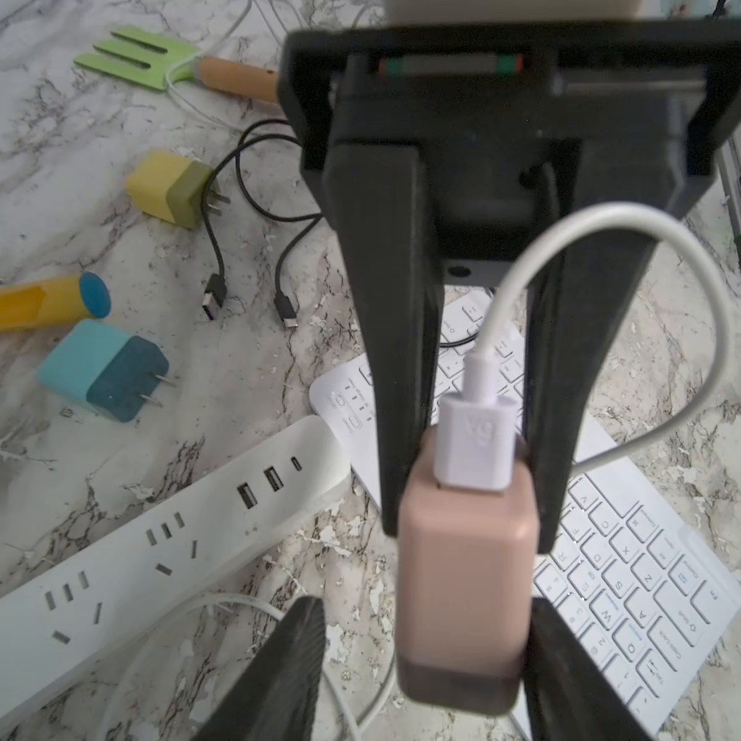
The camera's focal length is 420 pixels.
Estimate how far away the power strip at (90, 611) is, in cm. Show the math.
Physical size: about 4.3 cm
Opposite edges: (61, 562), (113, 650)
Apparent size = sqrt((113 - 61)^2 + (650 - 562)^2) = 102 px
Distance from the camera = focal length * physical size / apparent size = 420 * 4.3 / 102 = 17.7 cm
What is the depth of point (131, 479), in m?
0.225
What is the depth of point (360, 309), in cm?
7.6
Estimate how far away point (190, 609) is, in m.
0.200
